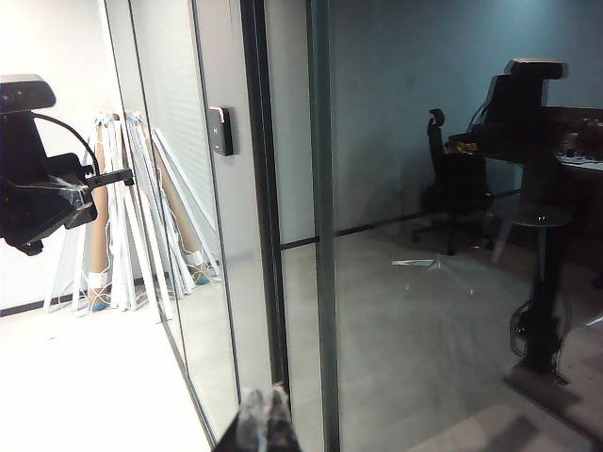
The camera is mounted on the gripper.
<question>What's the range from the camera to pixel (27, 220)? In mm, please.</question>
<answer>339 mm</answer>
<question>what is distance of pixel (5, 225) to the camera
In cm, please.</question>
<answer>34.1 cm</answer>
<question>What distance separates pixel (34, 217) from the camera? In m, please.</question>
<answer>0.337 m</answer>
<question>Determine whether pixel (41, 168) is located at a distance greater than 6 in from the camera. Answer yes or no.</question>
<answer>Yes</answer>
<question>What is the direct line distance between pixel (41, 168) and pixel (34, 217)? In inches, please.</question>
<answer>1.9 in</answer>
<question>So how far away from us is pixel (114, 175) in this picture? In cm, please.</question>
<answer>41.7 cm</answer>
